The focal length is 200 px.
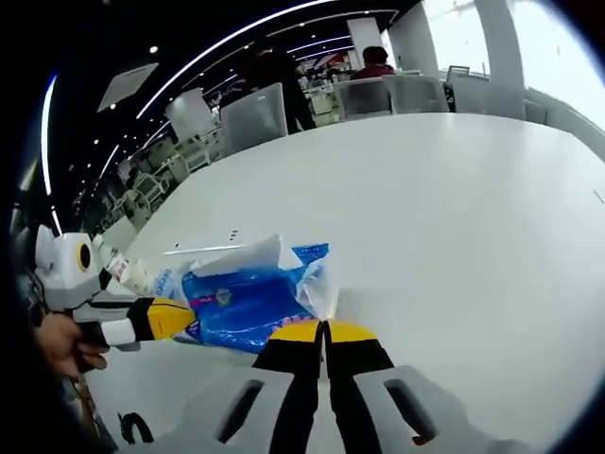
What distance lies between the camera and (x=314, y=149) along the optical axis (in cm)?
55.3

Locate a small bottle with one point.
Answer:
(121,268)

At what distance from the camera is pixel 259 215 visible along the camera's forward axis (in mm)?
381

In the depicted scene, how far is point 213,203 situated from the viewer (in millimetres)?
501

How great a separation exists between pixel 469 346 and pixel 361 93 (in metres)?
1.734

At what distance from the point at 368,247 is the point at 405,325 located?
0.370ft

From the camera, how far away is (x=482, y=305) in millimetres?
148

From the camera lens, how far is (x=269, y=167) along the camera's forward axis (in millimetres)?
551

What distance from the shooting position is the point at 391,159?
1.307ft

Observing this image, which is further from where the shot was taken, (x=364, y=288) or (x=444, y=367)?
(x=364, y=288)

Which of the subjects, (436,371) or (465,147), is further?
(465,147)

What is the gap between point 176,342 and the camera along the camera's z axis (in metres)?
0.209

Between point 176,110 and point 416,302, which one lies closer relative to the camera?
point 416,302

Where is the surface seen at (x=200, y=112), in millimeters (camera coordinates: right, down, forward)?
(-3213, -3213, 3981)

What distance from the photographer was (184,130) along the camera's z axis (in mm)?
3946

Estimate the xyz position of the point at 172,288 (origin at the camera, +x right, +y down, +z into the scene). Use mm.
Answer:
(-267, 104, 279)

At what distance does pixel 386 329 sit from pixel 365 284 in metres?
0.059

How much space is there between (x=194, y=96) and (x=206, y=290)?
6.192 meters
